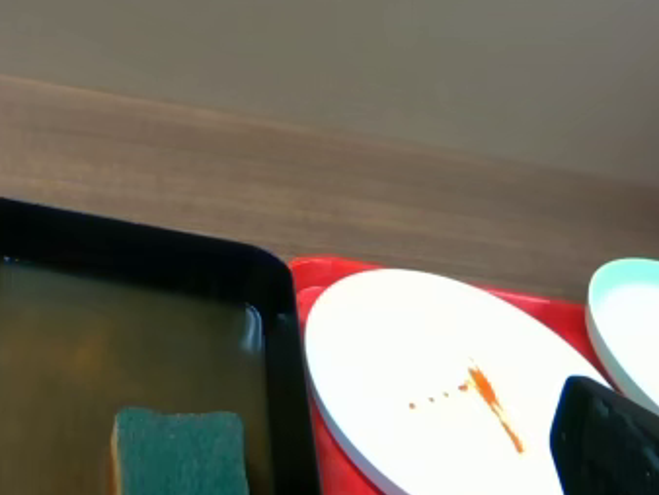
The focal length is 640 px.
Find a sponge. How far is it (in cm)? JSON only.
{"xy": [180, 470], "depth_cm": 24.2}
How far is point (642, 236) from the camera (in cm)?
61.1
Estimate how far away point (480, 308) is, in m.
0.404
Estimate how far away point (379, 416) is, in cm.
32.3
